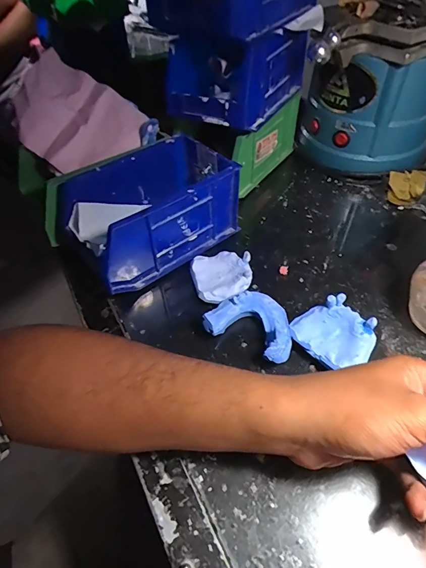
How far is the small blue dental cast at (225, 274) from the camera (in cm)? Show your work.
Edge pixels: (190, 274), (252, 274)
Actual size ≈ 6.3 cm
Size in the image = 252 - 190 = 62 px
Focal length ≈ 360 px
Distance from the camera = focal length · actual size / size in the image = 360 · 6.3 / 62 = 36.6 cm
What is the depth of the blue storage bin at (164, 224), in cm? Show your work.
Edge pixels: (79, 256), (235, 162)
Actual size ≈ 19.7 cm
Size in the image = √((235 - 79)² + (256 - 162)²) = 182 px
Distance from the camera = focal length · actual size / size in the image = 360 · 19.7 / 182 = 39.0 cm
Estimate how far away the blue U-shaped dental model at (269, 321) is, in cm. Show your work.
Edge pixels: (202, 315), (290, 355)
Actual size ≈ 8.7 cm
Size in the image = √((290 - 202)² + (355 - 315)²) = 97 px
Distance from the camera = focal length · actual size / size in the image = 360 · 8.7 / 97 = 32.3 cm
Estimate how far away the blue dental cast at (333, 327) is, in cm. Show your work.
Edge pixels: (304, 313), (368, 361)
Actual size ≈ 7.0 cm
Size in the image = √((368 - 304)² + (361 - 313)²) = 80 px
Distance from the camera = focal length · actual size / size in the image = 360 · 7.0 / 80 = 31.5 cm
